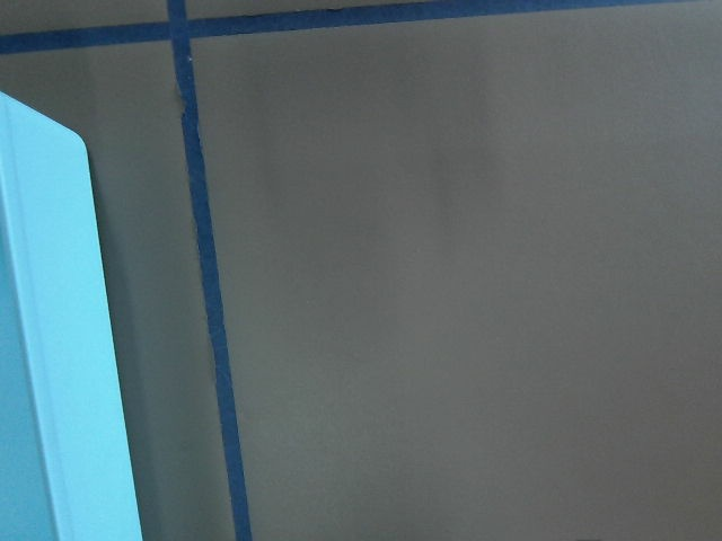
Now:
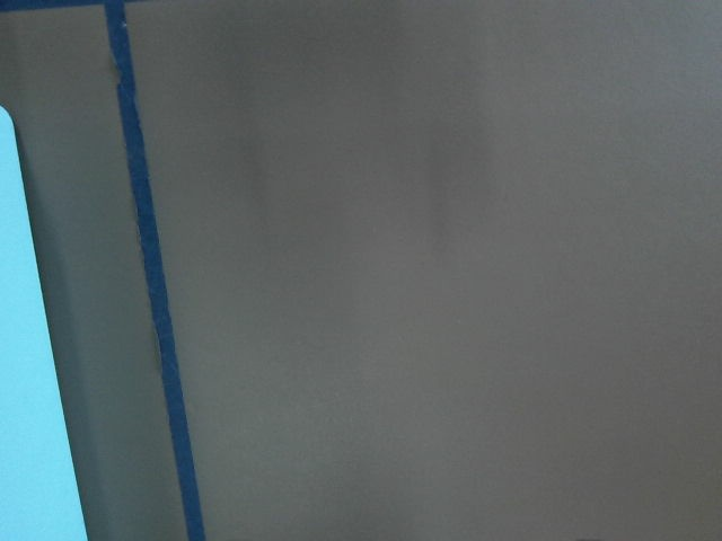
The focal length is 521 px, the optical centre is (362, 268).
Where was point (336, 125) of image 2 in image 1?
[384, 151]
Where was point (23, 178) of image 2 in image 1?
[93, 199]
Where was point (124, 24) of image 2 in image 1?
[189, 58]
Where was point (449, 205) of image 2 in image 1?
[490, 226]
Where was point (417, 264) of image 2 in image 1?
[459, 282]
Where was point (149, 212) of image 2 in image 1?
[208, 231]
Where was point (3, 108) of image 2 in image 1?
[78, 135]
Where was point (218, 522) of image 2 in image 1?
[265, 528]
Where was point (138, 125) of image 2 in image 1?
[199, 151]
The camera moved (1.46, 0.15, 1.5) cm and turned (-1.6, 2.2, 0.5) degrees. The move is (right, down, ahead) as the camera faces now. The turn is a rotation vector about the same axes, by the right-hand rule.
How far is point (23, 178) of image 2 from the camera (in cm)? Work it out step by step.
In image 1: (93, 199)
Lens distortion: small
Without the rotation = (93, 199) rotated by (1.6, -2.2, -0.5) degrees = (65, 185)
Shift in x = 65 − 23 = 42 px
Pixels from centre = 65 − 362 = -297 px
Depth = (focal length × move right − pixels from centre × move ahead) ÷ shift = (521 × 1.46 − (-297) × 1.5) ÷ 42 = (760.66 − (-445.5)) ÷ 42 = 1206.16 ÷ 42 = 28.7 cm
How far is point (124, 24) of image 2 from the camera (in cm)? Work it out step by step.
In image 1: (189, 58)
Lens distortion: small
Without the rotation = (189, 58) rotated by (1.6, -2.2, -0.5) degrees = (162, 39)
Shift in x = 162 − 124 = 38 px
Pixels from centre = 162 − 362 = -200 px
Depth = (focal length × move right − pixels from centre × move ahead) ÷ shift = (521 × 1.46 − (-200) × 1.5) ÷ 38 = (760.66 − (-300)) ÷ 38 = 1060.66 ÷ 38 = 27.9 cm
